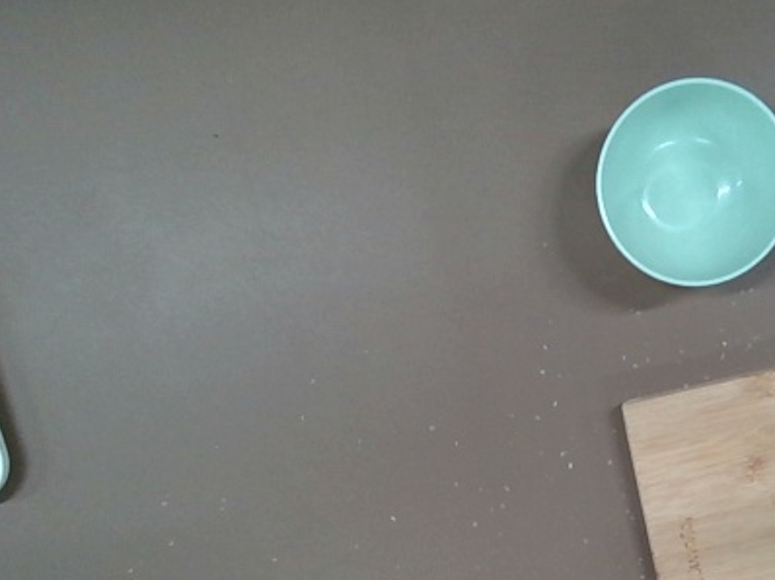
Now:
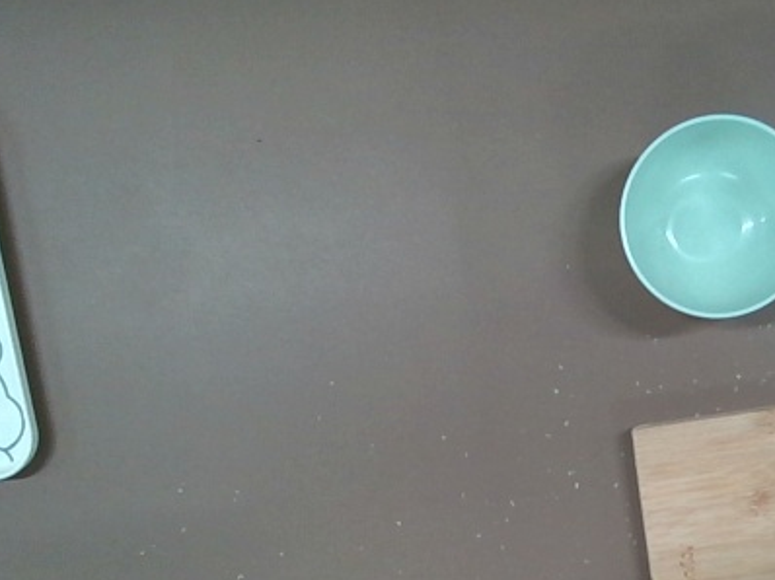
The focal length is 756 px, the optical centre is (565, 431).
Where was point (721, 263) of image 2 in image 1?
[700, 230]
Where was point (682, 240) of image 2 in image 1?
[659, 209]
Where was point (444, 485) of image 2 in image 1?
[436, 476]
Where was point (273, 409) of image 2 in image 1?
[254, 413]
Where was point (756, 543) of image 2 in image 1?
[754, 509]
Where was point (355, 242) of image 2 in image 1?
[325, 234]
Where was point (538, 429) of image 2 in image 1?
[527, 411]
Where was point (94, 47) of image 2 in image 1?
[30, 47]
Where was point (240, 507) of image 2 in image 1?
[228, 515]
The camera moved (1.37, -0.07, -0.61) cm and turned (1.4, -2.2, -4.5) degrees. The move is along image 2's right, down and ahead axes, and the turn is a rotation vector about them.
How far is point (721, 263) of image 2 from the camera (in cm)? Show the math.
Same point in image 1: (700, 230)
Lens distortion: small
Without the rotation = (700, 230) rotated by (-1.4, 2.2, 4.5) degrees = (744, 260)
Shift in x = 744 − 721 = 23 px
Pixels from centre = 744 − 565 = 179 px
Depth = (focal length × move right − pixels from centre × move ahead) ÷ shift = (756 × 1.37 − 179 × (-0.61)) ÷ 23 = (1035.72 − (-109.19)) ÷ 23 = 1144.91 ÷ 23 = 49.8 cm
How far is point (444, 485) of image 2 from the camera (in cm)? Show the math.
Same point in image 1: (436, 476)
Lens distortion: small
Without the rotation = (436, 476) rotated by (-1.4, 2.2, 4.5) degrees = (462, 485)
Shift in x = 462 − 444 = 18 px
Pixels from centre = 462 − 565 = -103 px
Depth = (focal length × move right − pixels from centre × move ahead) ÷ shift = (756 × 1.37 − (-103) × (-0.61)) ÷ 18 = (1035.72 − 62.83) ÷ 18 = 972.89 ÷ 18 = 54.0 cm
